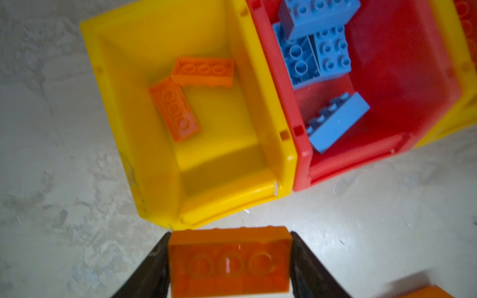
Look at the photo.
Measured across, the orange brick at [197, 71] comes to 0.03 m.
Lengthwise, the orange brick at [197, 71] comes in at around 0.06 m.
From the orange brick at [197, 71] to the yellow bin at [194, 180] it is 0.11 m.
